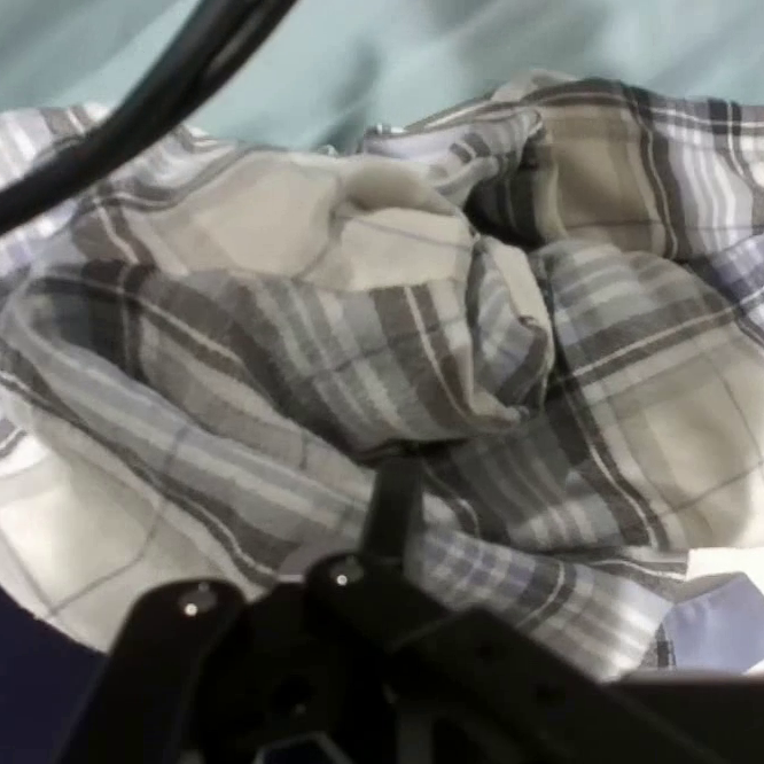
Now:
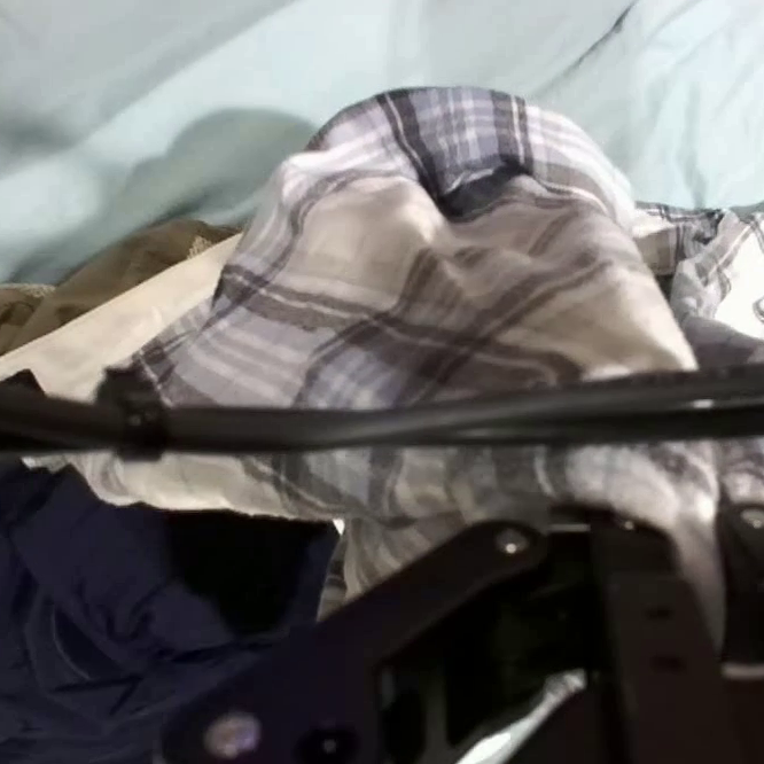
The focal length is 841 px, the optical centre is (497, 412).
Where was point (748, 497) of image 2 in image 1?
moved
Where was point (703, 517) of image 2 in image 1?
moved
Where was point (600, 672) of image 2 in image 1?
on the gripper
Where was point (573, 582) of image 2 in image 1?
on the gripper
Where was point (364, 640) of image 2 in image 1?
on the gripper
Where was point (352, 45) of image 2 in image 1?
out of view
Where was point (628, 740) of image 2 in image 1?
on the gripper
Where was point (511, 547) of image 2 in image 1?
on the gripper
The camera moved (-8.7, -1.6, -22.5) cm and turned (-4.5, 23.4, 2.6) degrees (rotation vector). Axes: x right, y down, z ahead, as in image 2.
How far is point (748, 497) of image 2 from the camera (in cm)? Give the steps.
Match in image 1: it moved, so can't triangulate
Estimated depth ≈ 14.1 cm
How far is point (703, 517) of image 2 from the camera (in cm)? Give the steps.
Match in image 1: it moved, so can't triangulate
Estimated depth ≈ 13.3 cm
